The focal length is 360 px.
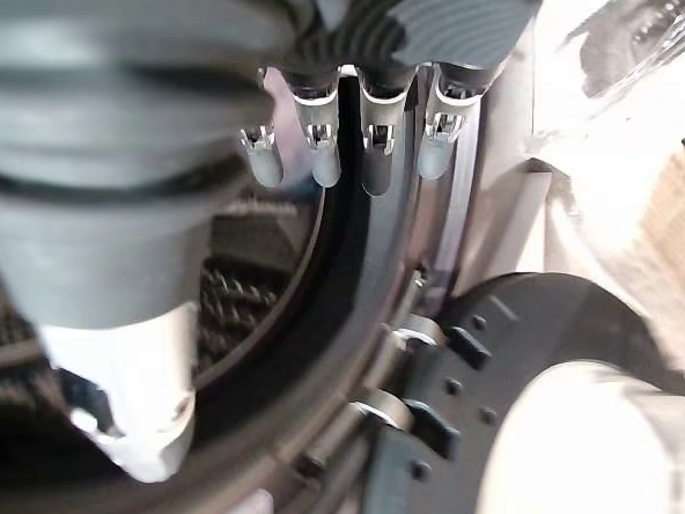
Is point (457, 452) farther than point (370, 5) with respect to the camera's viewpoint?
Yes

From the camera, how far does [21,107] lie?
1.67 inches

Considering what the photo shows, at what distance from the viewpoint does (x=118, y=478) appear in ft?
0.594

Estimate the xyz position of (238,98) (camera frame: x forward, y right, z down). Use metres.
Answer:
(0.056, -0.016, -0.024)

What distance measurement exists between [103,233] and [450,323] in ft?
0.867

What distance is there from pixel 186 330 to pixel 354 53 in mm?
65

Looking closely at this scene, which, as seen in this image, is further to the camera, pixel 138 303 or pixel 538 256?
pixel 538 256

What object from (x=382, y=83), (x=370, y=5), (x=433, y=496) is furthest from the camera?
(x=433, y=496)

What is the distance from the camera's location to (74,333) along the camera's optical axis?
62 millimetres

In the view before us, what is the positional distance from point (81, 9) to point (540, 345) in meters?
0.306

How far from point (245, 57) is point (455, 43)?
0.046m

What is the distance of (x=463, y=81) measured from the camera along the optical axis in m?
0.111

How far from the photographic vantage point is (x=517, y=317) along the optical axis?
0.925ft

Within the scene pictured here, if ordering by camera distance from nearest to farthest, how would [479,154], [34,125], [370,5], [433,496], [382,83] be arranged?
1. [34,125]
2. [370,5]
3. [382,83]
4. [433,496]
5. [479,154]

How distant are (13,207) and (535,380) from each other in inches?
11.69

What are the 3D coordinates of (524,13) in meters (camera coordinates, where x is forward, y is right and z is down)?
(0.073, 0.035, -0.046)

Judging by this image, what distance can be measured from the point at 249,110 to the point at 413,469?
0.242 metres

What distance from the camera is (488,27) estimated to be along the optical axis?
7.5 cm

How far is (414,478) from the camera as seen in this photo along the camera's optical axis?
228mm

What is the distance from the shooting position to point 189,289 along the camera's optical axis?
6.9cm

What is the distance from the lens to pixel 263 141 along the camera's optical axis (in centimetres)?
14.9

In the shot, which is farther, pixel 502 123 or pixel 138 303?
pixel 502 123

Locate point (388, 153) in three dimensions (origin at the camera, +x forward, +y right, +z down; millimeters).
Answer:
(165, 20, -46)
